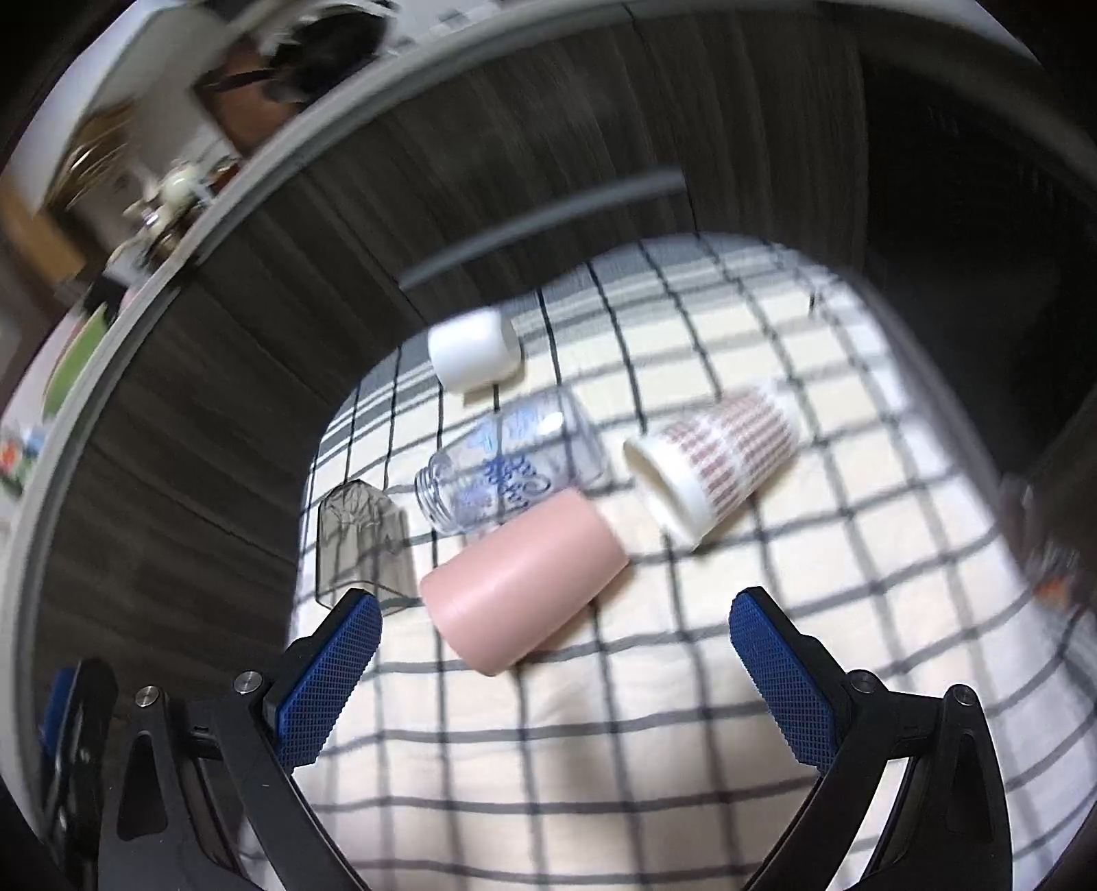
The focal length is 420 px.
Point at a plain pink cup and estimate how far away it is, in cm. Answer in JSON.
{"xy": [512, 589], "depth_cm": 21.2}
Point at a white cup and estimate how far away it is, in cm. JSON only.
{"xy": [474, 351], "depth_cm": 33.9}
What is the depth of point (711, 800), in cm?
16.7
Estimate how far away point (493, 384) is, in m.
0.388
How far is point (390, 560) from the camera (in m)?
0.304
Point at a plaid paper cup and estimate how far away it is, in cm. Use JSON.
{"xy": [703, 465], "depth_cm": 20.5}
